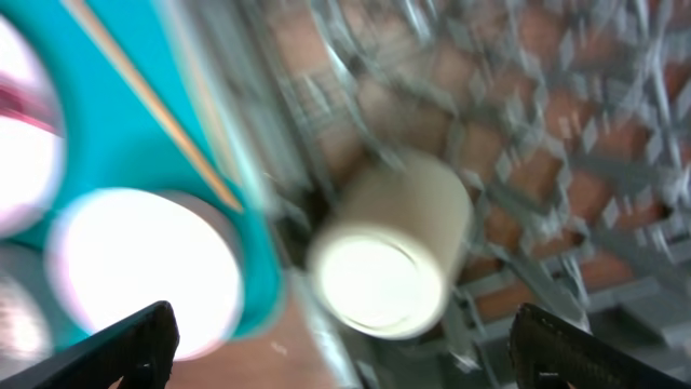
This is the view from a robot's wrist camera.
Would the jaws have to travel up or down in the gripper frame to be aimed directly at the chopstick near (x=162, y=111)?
up
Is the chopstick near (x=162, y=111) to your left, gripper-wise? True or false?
true
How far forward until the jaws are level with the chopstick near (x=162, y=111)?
17 centimetres
